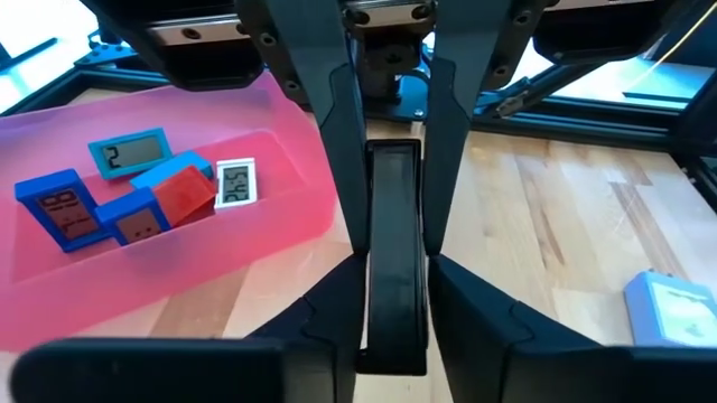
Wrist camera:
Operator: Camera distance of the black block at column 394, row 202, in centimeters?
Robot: 9.8 cm from the camera.
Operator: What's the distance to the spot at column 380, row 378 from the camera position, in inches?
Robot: Estimated at 8.9 in.
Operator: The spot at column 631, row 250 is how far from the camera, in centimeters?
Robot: Around 31.4 cm.
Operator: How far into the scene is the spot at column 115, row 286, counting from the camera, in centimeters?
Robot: Estimated at 22.3 cm.
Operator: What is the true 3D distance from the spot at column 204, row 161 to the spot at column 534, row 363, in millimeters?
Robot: Straight line: 335 mm.
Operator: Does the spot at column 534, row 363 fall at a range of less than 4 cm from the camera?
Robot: No.
